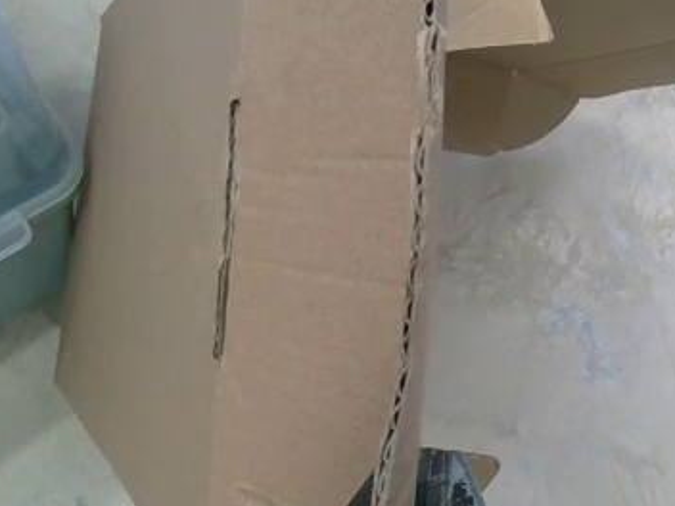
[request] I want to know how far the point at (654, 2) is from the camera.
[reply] 34.0 cm
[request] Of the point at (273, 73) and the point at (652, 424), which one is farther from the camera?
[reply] the point at (652, 424)
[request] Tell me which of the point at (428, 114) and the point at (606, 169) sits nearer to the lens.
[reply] the point at (428, 114)
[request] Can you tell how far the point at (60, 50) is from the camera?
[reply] 54.9 cm
